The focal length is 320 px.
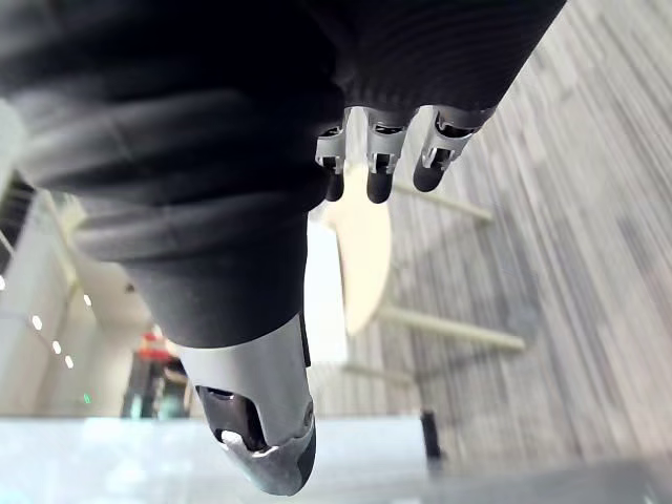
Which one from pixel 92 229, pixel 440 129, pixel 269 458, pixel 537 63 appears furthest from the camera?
pixel 537 63

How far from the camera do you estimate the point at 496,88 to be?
0.267ft

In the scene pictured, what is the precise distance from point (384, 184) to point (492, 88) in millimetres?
95

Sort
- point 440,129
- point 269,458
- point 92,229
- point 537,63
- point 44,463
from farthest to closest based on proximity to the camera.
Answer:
point 537,63 > point 44,463 > point 440,129 > point 269,458 > point 92,229

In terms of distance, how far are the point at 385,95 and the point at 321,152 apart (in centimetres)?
5.5

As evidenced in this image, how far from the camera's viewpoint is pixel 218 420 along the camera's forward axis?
0.216 feet

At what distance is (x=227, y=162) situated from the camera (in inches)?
1.77

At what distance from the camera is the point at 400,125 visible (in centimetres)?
12.8

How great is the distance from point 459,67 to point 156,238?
2.83 inches

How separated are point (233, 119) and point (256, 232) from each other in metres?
0.016

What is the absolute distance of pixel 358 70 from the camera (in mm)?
67

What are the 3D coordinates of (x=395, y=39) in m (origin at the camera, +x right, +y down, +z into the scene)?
(0.013, -0.043, 0.060)

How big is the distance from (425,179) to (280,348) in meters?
0.145

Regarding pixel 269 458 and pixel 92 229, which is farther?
pixel 269 458

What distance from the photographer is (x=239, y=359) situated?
2.31 inches

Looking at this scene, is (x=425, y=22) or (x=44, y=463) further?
(x=44, y=463)

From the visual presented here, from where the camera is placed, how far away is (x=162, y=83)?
3.9 cm

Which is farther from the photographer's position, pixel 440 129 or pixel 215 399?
pixel 440 129

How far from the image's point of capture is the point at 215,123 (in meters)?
0.042

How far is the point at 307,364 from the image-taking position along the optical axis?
7.7 cm

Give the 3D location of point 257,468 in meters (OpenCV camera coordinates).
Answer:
(-0.016, 0.048, 0.074)

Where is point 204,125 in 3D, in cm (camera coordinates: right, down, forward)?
(-1.6, -1.8, 4.2)

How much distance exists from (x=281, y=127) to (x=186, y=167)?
0.015 metres
